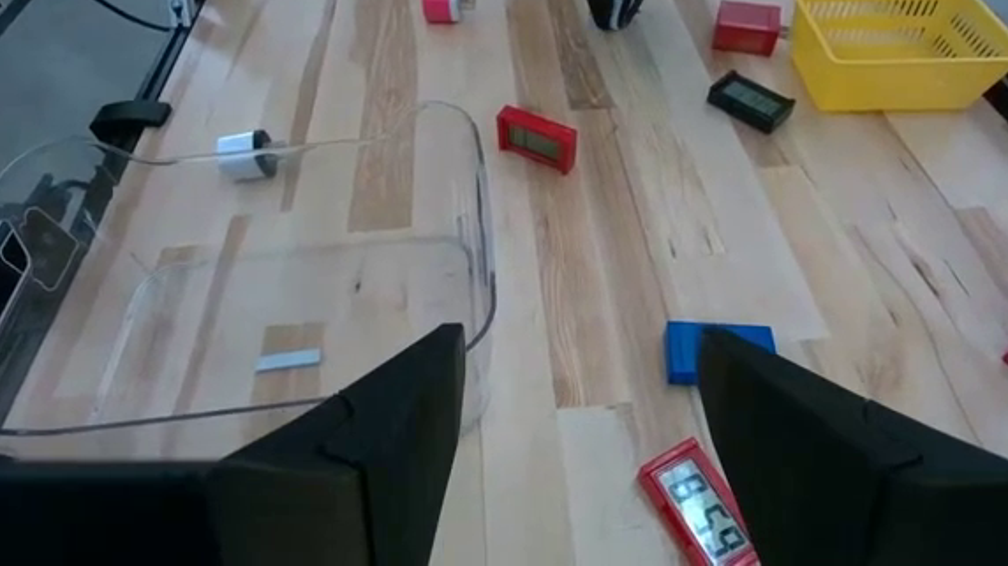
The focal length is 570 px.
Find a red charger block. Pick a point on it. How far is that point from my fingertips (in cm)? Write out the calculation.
Where the fingertips would meet: pixel (583, 349), depth ≈ 10.9 cm
Red charger block: pixel (746, 34), depth ≈ 52.5 cm
Ahead = object depth − fingertip depth = 52.5 − 10.9 = 41.6 cm
Right of the fingertips ≈ 19.1 cm
Down from the fingertips ≈ -21.9 cm
Distance = √(ahead² + right² + down²) = √(41.6² + 19.1² + (-21.9)²) = 50.7 cm
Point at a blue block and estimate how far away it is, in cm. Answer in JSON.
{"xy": [682, 330], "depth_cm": 34.2}
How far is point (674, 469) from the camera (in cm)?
29.5
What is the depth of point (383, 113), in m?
0.493
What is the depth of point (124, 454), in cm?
31.6
